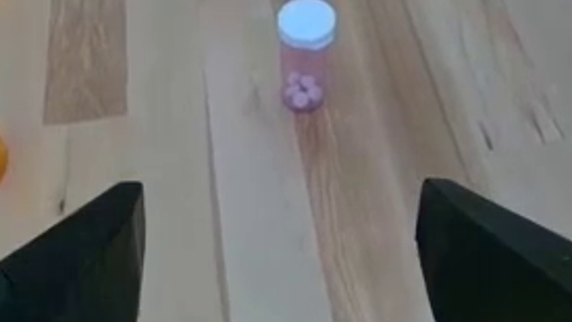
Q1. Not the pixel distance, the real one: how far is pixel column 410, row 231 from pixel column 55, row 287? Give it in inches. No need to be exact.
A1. Straight line: 11 in.

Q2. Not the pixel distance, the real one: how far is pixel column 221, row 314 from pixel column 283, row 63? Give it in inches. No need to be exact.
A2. Straight line: 5 in.

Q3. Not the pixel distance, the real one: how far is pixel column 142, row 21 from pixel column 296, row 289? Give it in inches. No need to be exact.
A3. Straight line: 7 in.

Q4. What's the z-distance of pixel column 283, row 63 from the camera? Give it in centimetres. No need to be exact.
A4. Maybe 33 cm.

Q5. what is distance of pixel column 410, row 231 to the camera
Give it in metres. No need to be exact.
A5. Its depth is about 0.33 m.

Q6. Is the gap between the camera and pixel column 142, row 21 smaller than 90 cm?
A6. Yes.

